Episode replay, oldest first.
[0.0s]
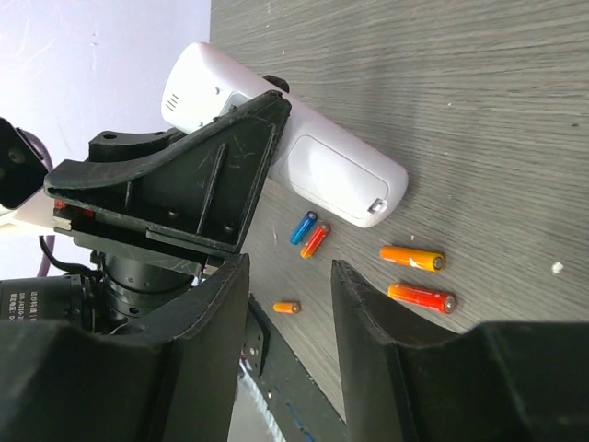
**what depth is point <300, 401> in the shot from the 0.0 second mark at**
35.2 cm

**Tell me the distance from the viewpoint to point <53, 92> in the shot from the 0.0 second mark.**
55.9 cm

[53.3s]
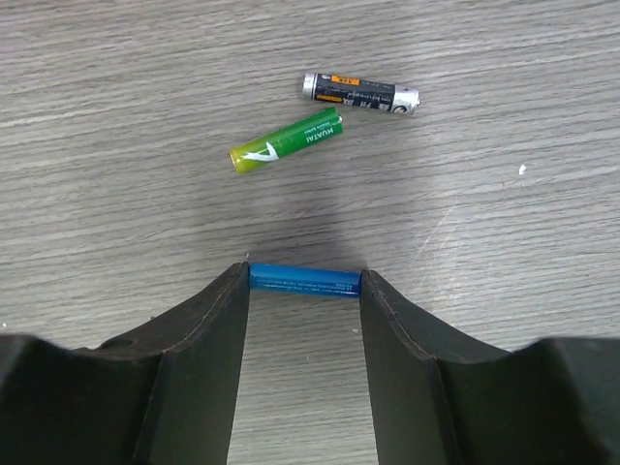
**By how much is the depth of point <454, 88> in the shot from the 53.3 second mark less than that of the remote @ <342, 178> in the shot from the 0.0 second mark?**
5.0 cm

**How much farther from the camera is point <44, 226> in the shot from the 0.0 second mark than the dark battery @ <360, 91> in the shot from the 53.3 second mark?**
5.3 cm

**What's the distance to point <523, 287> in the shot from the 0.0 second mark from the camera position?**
16.0 cm

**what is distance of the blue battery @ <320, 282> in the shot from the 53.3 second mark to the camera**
14.5 cm

